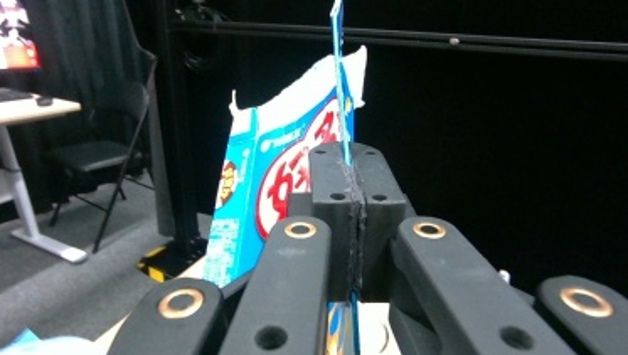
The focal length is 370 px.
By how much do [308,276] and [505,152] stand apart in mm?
1121

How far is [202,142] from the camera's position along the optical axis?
1.559m

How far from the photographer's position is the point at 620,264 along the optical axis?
39.29 inches

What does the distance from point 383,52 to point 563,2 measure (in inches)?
17.85

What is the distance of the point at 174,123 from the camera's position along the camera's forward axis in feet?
4.728

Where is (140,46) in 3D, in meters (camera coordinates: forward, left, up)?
(1.302, 0.618, 0.468)

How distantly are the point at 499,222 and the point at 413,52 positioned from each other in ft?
1.887

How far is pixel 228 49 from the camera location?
1361 mm

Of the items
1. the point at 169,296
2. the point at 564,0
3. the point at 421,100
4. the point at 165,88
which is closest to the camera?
the point at 169,296

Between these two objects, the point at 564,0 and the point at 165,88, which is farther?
the point at 165,88

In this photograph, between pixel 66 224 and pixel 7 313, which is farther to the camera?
pixel 66 224

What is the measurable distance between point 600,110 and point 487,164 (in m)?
0.294

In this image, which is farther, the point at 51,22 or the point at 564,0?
the point at 51,22

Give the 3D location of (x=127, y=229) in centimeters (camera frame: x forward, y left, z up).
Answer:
(201.5, 104.0, -29.1)

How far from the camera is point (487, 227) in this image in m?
1.131

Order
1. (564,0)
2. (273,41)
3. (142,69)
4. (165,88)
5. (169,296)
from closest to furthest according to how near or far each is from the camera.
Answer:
(169,296), (564,0), (273,41), (165,88), (142,69)

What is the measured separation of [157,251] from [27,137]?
983mm

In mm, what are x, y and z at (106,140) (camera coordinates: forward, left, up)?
(2225, 1268, 226)

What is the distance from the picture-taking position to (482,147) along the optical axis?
1.061 metres

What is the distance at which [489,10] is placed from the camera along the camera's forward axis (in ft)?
3.087

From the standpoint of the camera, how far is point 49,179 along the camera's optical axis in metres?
2.069

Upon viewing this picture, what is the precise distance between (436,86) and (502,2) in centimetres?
25.6

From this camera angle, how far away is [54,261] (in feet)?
5.676
